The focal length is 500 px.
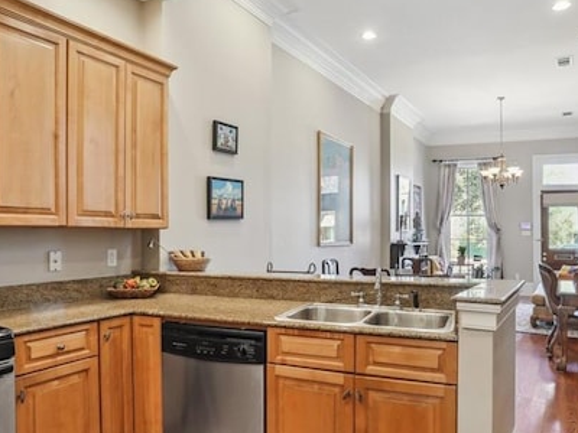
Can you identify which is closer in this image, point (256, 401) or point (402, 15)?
point (256, 401)

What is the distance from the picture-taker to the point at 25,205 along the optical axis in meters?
2.60

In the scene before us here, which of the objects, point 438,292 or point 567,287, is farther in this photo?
point 567,287

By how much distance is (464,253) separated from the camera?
9.67 m

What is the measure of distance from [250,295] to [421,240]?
22.0 ft

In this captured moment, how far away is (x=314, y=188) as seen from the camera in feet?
18.8

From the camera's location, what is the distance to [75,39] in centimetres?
285

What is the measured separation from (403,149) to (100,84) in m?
6.39

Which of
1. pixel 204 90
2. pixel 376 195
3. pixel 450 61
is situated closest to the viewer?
pixel 204 90

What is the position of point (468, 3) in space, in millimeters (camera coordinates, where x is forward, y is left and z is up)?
(4566, -1628, 1919)

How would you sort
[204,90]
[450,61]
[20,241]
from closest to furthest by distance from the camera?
1. [20,241]
2. [204,90]
3. [450,61]

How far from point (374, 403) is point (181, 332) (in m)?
1.06

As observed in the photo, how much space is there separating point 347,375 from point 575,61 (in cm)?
568

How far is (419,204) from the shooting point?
9.75 metres

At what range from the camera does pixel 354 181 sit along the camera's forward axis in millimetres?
6771

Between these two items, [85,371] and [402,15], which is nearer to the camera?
[85,371]

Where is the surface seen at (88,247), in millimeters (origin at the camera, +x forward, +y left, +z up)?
(3219, 1287, -203)

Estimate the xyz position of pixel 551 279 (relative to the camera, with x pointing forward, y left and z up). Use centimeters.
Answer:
(487, -261, -63)

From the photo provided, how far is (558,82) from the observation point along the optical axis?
22.8 feet

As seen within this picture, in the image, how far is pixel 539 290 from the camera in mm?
6763

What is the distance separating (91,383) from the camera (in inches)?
98.4

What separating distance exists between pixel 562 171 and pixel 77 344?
953 cm

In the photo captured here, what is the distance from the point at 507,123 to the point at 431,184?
1865 mm
